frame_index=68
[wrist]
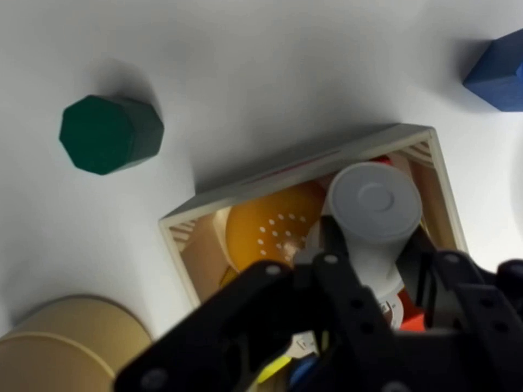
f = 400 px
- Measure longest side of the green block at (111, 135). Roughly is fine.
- About 5 centimetres.
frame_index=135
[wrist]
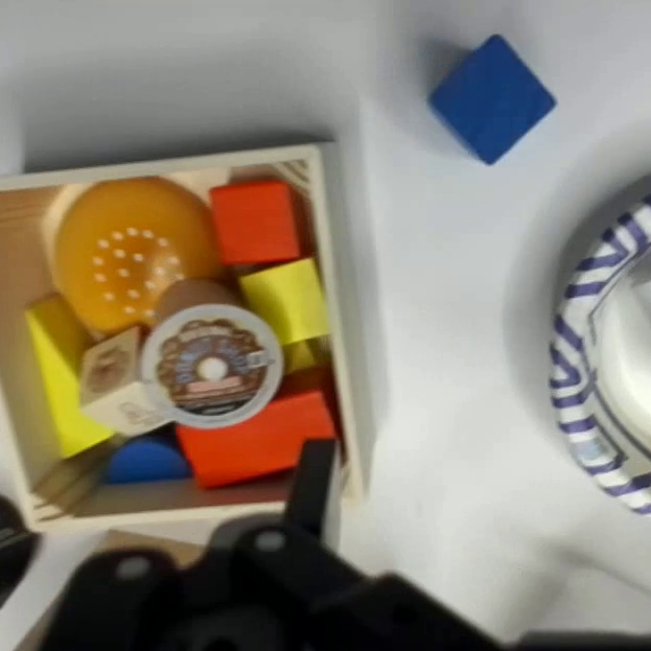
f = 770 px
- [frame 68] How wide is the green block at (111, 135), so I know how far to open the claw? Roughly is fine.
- About 4 centimetres.
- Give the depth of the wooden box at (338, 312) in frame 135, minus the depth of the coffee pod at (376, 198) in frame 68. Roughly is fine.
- 11 centimetres.
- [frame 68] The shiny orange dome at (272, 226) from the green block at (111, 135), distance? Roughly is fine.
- About 9 centimetres.
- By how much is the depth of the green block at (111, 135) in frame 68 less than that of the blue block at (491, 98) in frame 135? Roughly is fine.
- 6 centimetres.
